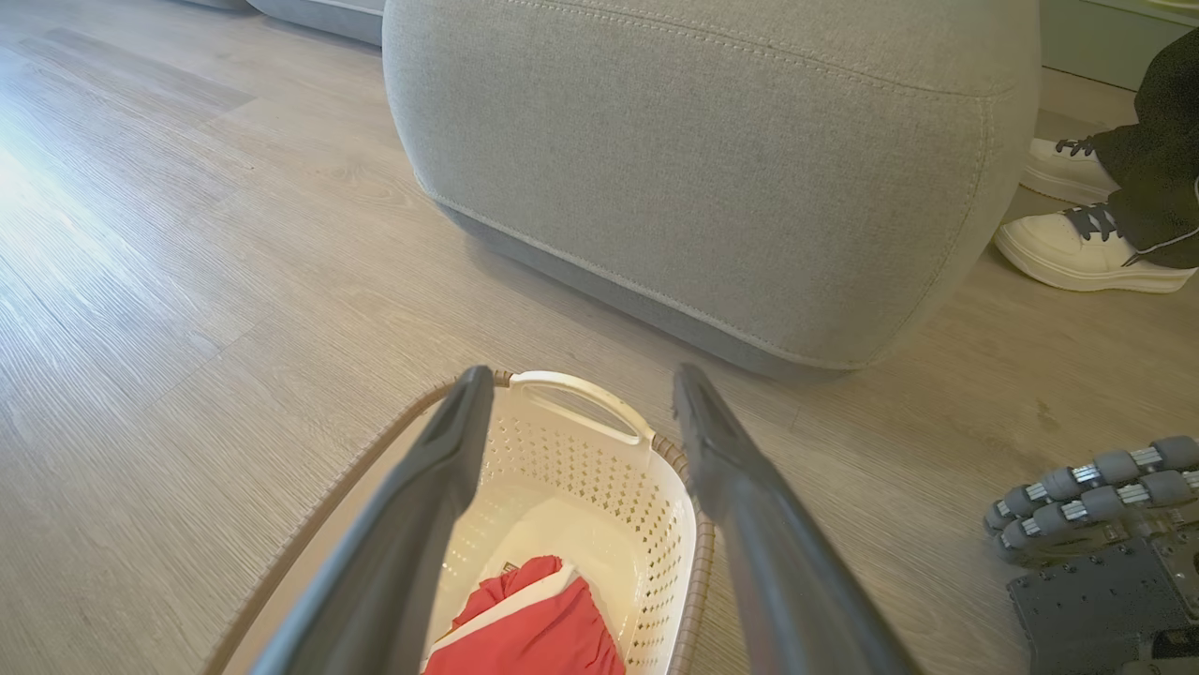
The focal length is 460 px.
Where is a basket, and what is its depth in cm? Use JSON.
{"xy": [581, 498], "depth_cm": 42.0}
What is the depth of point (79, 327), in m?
0.565
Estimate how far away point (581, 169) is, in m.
0.394
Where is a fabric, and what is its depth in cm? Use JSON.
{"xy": [747, 153], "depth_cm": 30.8}
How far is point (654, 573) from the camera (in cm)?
36.7
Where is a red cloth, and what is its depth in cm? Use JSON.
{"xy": [551, 640], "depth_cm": 32.2}
